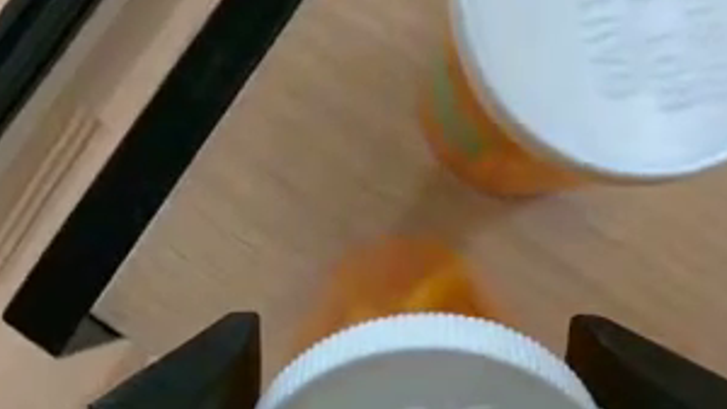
- 100 mm: is pixel (694, 383) farther than that from the camera?
- nope
- Say which is more distant from the camera: pixel (718, 13) or pixel (471, 233).
- pixel (471, 233)
- Can you tell how far pixel (107, 313) is from the camera?
- 146 mm
- Depth of pixel (321, 180) from the viewer?
- 150 mm
- In three-dimensional space, how far apart are pixel (706, 182) and pixel (694, 383)?
- 78 mm
